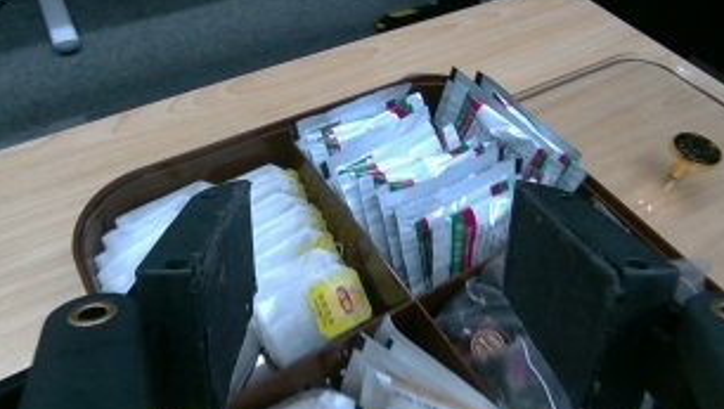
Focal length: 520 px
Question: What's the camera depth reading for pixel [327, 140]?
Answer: 11.5 inches

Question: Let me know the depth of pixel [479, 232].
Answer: 10.0 inches

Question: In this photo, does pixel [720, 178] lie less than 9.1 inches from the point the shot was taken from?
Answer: no

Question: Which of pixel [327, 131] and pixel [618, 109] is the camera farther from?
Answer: pixel [618, 109]

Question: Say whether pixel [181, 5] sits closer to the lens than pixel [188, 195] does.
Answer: no

